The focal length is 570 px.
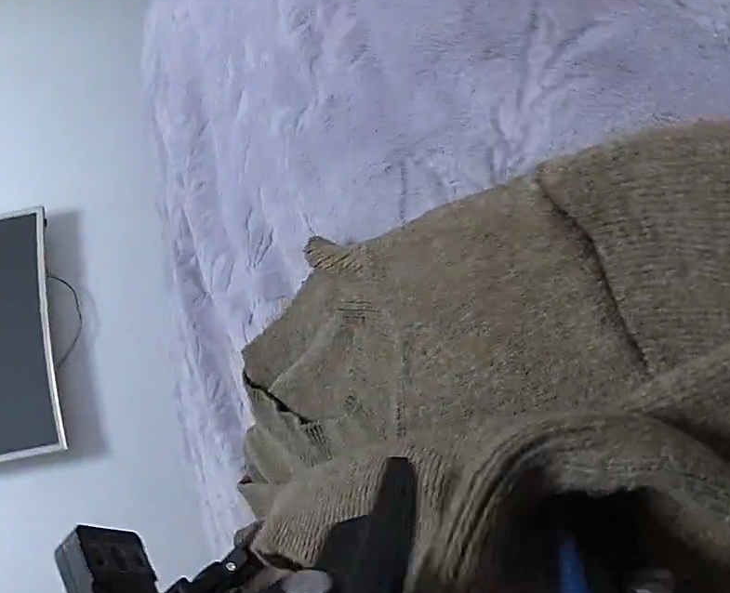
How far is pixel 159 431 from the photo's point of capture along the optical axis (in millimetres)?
1674

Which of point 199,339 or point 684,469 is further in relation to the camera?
point 199,339

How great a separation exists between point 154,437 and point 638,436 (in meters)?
1.782

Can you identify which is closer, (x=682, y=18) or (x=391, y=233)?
(x=682, y=18)

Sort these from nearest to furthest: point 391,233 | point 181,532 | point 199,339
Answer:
1. point 391,233
2. point 199,339
3. point 181,532

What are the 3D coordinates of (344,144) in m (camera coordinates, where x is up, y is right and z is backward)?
(0.050, -0.008, -0.185)

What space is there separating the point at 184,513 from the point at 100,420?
1.258 ft

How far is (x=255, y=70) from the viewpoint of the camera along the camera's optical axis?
0.276 m

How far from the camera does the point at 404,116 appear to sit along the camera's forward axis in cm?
15.1

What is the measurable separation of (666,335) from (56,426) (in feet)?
5.913

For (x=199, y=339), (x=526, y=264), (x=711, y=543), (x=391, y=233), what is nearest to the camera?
(x=711, y=543)

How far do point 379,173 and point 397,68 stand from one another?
0.032m

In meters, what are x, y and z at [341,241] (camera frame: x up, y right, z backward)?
(0.019, -0.008, -0.194)

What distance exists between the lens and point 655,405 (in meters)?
0.083

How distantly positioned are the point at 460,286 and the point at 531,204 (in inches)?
1.18

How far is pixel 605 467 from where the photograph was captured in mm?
80

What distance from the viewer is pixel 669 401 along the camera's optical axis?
3.17 inches

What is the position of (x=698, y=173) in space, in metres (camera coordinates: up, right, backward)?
(0.019, 0.048, -0.072)

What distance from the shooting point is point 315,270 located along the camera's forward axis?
205 millimetres

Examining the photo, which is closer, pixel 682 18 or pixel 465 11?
pixel 682 18

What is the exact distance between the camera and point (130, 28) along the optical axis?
196.8cm

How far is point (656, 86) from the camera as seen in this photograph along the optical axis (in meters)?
0.079

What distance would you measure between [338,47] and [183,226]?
0.426 metres
